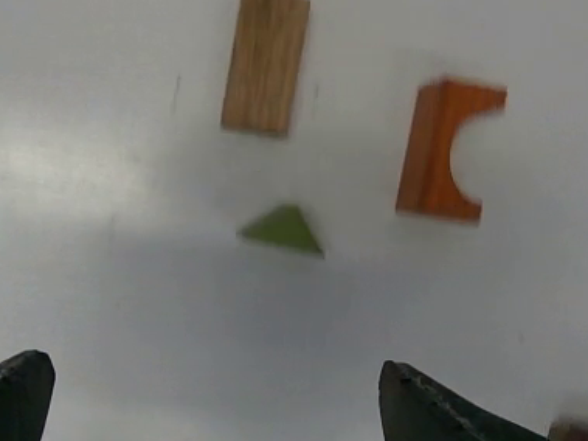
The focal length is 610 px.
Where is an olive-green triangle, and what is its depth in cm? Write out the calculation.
Pixel: (283, 227)
Endpoints: (281, 246), (290, 205)
Size in pixels = √((290 - 281)² + (246 - 205)²) = 42 px
Physical size ≈ 2.0 cm
Distance from the camera = focal length · physical size / size in pixels = 610 · 2.0 / 42 = 29.0 cm
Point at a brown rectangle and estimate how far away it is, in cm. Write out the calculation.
Pixel: (272, 25)
Endpoints: (231, 56), (298, 67)
Size in pixels = √((298 - 231)² + (67 - 56)²) = 68 px
Physical size ≈ 3.0 cm
Distance from the camera = focal length · physical size / size in pixels = 610 · 3.0 / 68 = 26.9 cm
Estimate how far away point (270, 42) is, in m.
0.26
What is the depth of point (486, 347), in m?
0.32
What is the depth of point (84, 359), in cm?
29.9
